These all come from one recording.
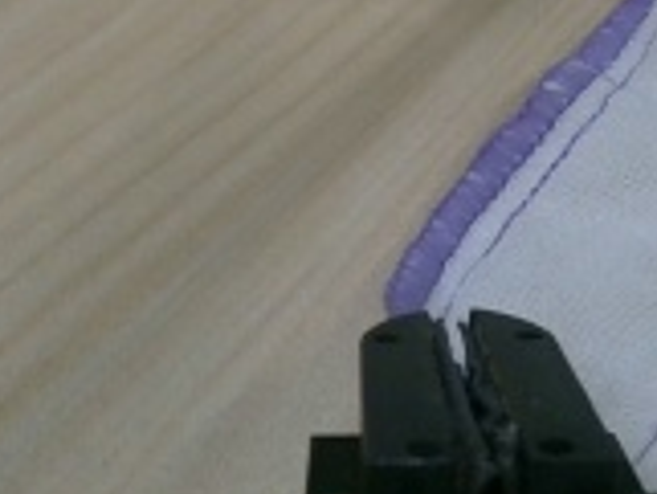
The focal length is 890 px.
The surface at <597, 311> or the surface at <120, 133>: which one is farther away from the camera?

the surface at <120, 133>

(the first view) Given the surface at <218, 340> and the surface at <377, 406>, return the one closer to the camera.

the surface at <377, 406>

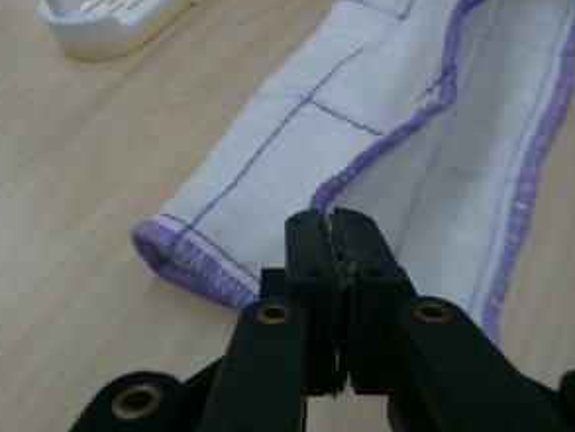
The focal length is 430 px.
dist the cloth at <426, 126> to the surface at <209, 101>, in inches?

4.4 inches

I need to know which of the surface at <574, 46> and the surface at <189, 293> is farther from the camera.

the surface at <574, 46>

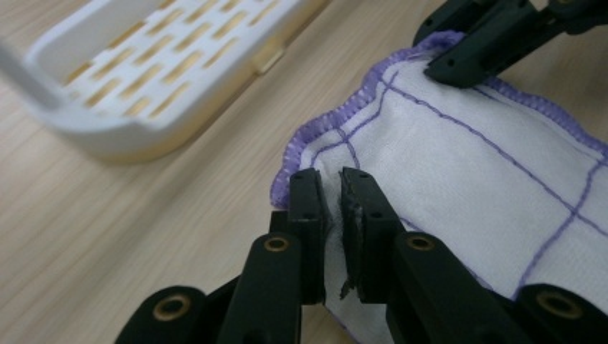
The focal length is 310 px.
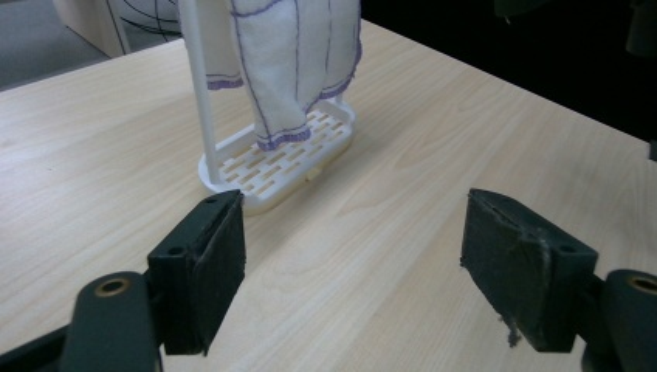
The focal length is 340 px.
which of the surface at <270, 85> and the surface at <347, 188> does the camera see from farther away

the surface at <347, 188>

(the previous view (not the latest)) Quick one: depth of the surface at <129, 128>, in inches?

4.3 inches

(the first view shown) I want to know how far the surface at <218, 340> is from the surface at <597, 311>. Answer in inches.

2.1 inches

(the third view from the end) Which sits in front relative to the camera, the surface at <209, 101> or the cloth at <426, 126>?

the cloth at <426, 126>

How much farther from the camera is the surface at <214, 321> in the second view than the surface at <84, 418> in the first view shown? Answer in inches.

1.3 inches

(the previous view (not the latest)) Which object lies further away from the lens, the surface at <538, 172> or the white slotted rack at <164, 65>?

the white slotted rack at <164, 65>

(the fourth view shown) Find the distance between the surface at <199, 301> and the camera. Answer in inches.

2.7 inches

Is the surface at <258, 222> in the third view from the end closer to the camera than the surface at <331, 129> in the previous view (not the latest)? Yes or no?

no

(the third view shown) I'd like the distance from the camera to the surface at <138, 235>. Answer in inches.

4.6 inches

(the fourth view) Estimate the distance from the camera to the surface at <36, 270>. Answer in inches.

8.5 inches

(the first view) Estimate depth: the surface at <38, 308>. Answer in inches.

5.2 inches

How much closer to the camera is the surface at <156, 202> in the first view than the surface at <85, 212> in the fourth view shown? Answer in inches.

4.3 inches

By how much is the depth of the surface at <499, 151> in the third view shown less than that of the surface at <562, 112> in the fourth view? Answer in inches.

13.3 inches

